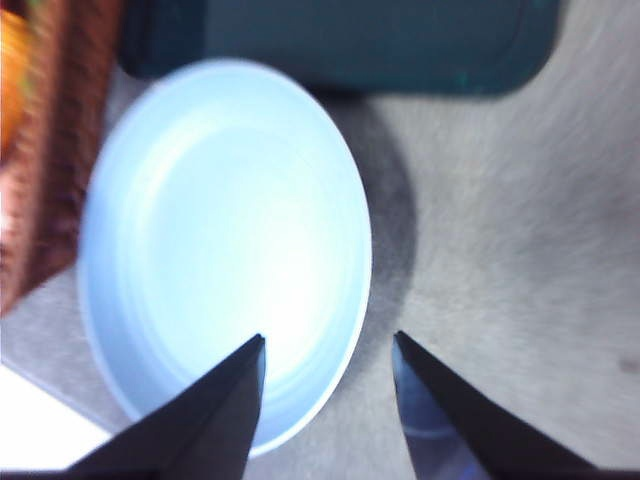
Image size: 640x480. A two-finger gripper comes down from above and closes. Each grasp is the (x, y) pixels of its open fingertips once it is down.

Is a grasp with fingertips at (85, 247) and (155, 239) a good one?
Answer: No

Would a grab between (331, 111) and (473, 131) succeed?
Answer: No

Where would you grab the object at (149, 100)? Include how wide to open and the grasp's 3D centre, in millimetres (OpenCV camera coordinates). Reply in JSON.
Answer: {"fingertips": [[210, 49], [217, 152]], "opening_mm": 59, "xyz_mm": [-64, -77, 251]}

